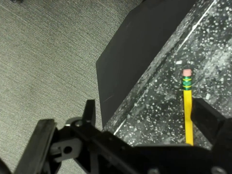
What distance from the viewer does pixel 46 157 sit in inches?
3.43

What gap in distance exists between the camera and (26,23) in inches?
35.85

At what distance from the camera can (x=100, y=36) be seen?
97.6cm

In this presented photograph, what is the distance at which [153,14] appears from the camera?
1.368 feet

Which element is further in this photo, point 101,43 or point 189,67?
point 101,43

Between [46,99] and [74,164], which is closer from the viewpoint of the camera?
[46,99]

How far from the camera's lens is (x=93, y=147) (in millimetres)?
92

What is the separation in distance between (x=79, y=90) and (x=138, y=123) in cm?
89.4

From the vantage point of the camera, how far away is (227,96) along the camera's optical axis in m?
0.18

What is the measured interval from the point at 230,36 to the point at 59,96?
3.218ft

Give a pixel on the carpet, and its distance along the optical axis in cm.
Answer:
(18,72), 96.9 cm

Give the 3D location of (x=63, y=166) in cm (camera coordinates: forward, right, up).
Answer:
(116.3, -34.5, -52.4)

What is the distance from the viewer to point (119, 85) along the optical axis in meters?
0.32

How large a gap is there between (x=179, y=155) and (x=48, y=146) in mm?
68

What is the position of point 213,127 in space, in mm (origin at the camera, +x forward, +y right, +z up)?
(131, 71, -30)

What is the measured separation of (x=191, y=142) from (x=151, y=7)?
402mm

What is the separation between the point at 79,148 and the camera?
0.12m

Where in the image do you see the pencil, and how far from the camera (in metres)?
(187, 106), 0.170 metres

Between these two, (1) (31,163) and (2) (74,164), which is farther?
(2) (74,164)
